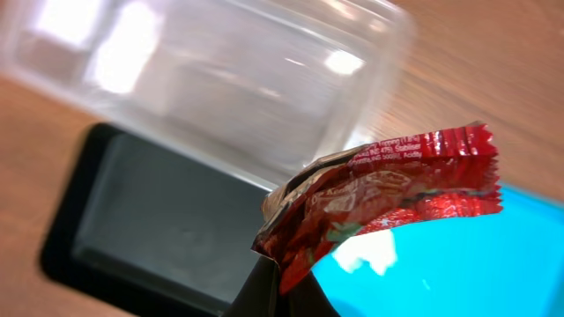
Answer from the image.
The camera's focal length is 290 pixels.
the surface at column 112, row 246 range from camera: 35 centimetres
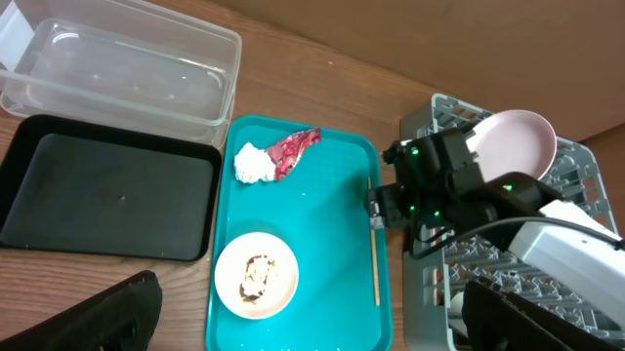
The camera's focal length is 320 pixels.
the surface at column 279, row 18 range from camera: 68 centimetres
